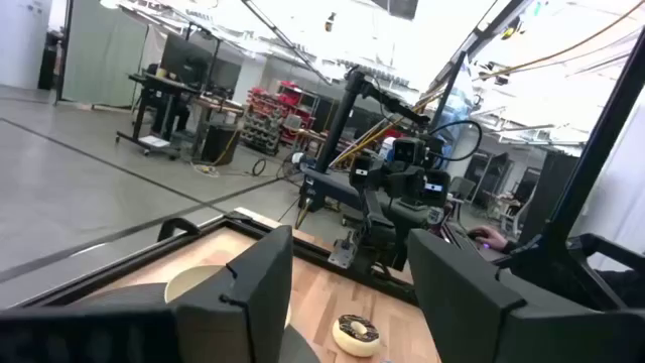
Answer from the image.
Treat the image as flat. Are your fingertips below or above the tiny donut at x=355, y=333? above
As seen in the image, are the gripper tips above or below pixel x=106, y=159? below
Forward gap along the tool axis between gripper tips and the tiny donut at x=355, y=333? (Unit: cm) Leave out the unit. 28.1
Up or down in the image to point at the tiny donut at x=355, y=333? down
